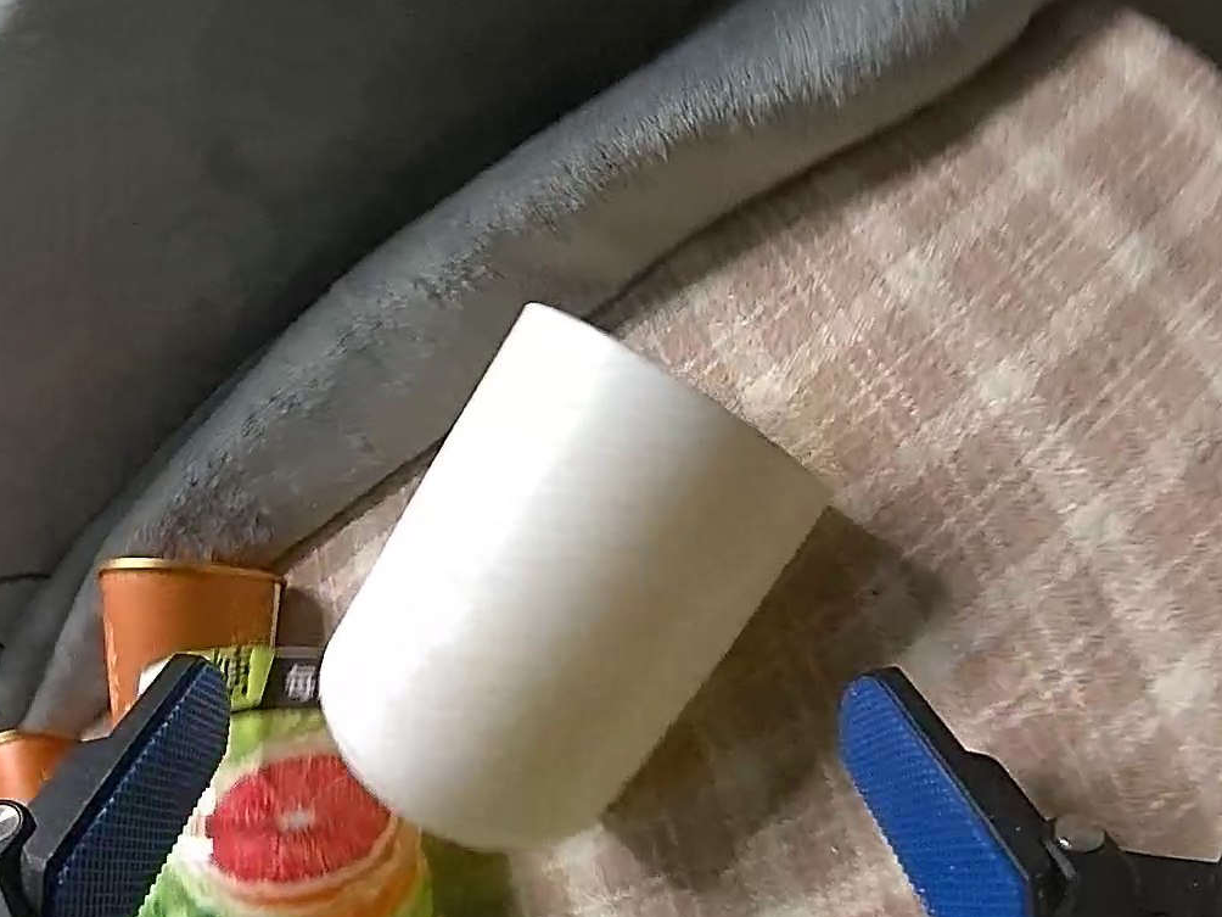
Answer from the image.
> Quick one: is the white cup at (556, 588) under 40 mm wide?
No.
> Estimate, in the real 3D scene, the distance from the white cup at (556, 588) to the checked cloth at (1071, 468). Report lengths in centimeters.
11.1
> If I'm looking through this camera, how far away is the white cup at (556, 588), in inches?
4.8
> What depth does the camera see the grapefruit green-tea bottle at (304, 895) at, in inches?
5.4
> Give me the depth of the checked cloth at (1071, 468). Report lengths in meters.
0.127
